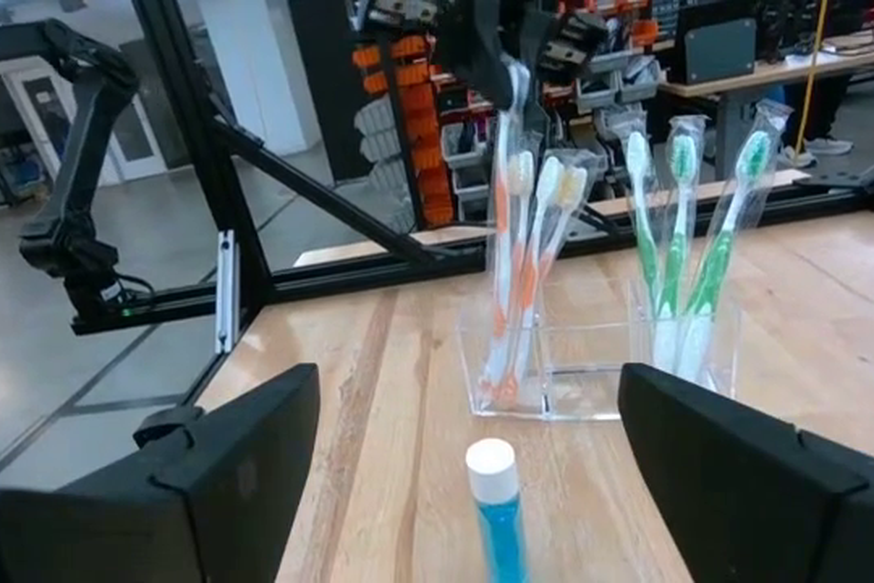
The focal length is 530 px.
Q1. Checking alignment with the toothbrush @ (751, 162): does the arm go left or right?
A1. right

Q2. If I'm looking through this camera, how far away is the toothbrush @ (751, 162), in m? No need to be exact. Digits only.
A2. 0.33

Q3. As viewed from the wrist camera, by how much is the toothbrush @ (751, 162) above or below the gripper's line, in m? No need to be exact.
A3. up: 0.02

